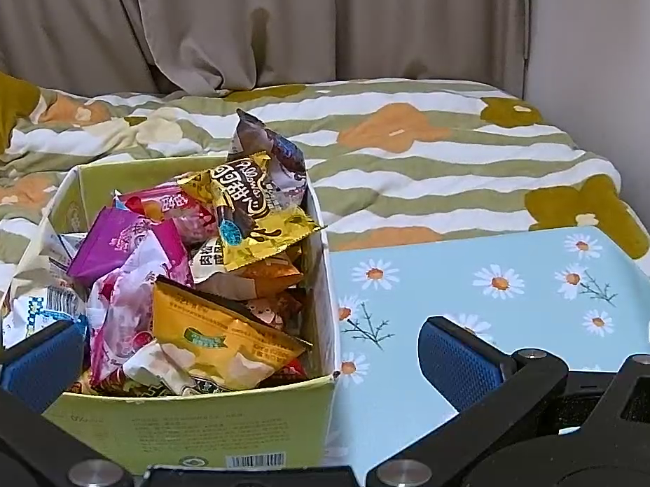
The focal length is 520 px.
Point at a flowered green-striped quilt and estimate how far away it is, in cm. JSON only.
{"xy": [408, 162], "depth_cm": 110.2}
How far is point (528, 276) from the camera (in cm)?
53.3
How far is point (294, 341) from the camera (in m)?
0.35
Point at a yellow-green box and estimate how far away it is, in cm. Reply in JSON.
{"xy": [260, 427], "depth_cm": 32.1}
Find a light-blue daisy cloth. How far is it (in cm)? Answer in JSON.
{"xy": [564, 292], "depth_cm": 50.2}
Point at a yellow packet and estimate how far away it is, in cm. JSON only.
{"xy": [210, 339], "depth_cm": 32.7}
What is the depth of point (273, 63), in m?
1.55
